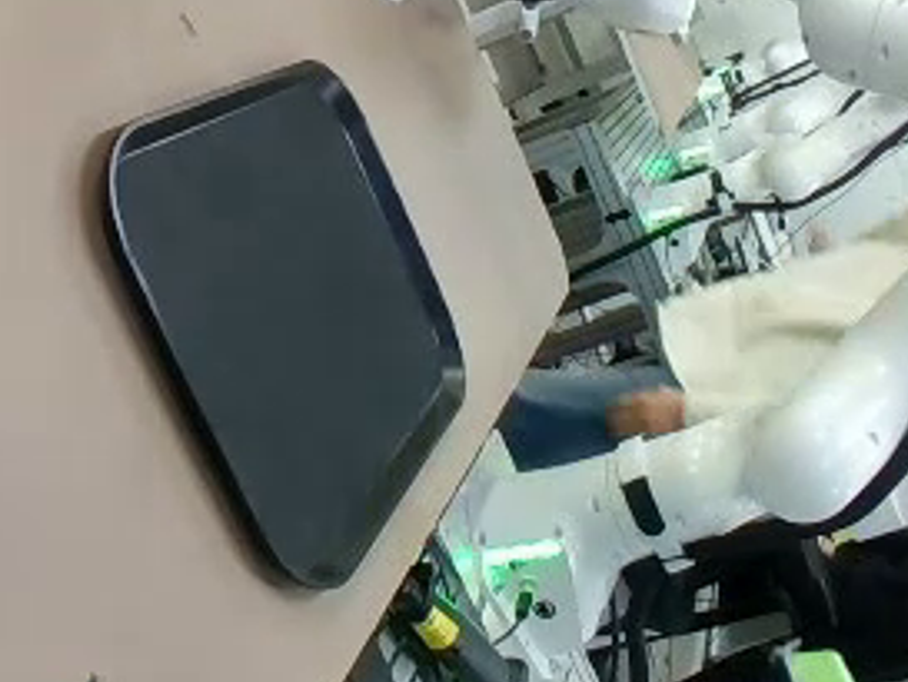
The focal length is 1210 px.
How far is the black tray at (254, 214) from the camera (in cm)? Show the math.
Real size ≈ 25.8 cm
Edge pixels: (201, 105), (388, 513)
Size in the image = sqrt((388 - 201)^2 + (513 - 105)^2) = 449 px
Depth = focal length * real size / size in the image = 1210 * 25.8 / 449 = 69.5 cm
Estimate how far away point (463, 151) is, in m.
1.062
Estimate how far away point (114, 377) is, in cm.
52.1
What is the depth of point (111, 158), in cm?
55.3
